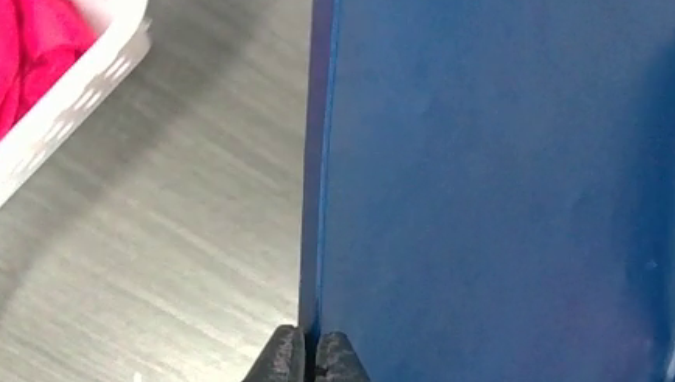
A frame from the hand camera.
* **the lid at (529,170) depth (from camera) (cm):** 20.7
* **more distant of the point at (458,75) / the point at (224,267):** point at (224,267)
* **Euclidean distance the point at (97,129) to the lid at (529,170) (cm):** 16.3
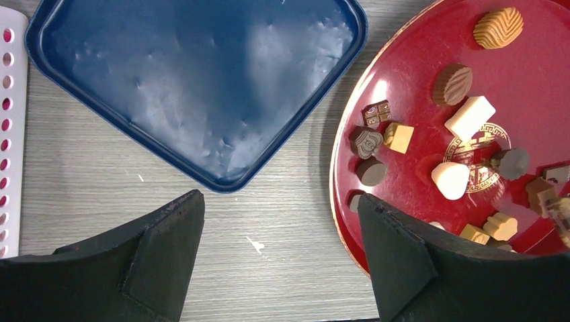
* **the point at (347,239) depth (from camera) (cm):** 26.8
* **more distant of the blue lid at (194,87) / the point at (283,176):** point at (283,176)
* **Euclidean distance the blue lid at (194,87) to the plate at (417,87) (cm):** 18.5
